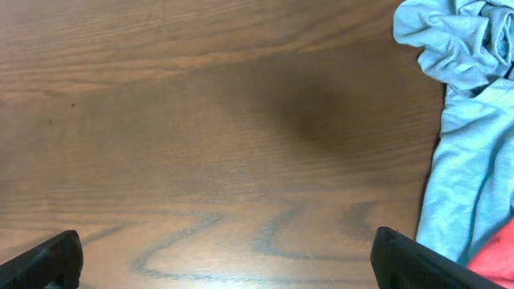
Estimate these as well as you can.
The sideways and vertical offset from the gripper's axis to the blue-grey garment at column 457, row 22 is 9.1 inches right and 2.4 inches up.
The sideways and vertical offset from the gripper's axis to the red garment at column 495, row 262 is 8.9 inches right and 4.7 inches down.
The distance from the camera to the blue-grey garment at column 457, row 22 is 11.6 inches.
The remaining forward travel before the fingers are even with the red garment at column 495, row 262 is 4.4 inches.
